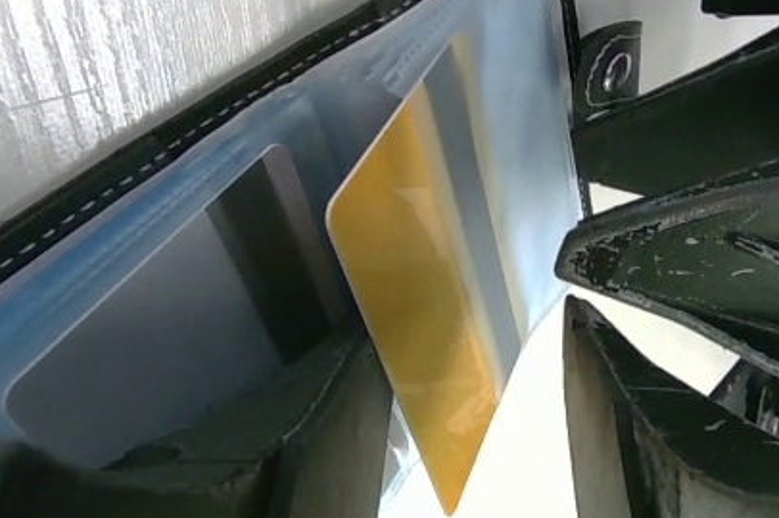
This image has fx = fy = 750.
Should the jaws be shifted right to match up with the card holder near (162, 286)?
no
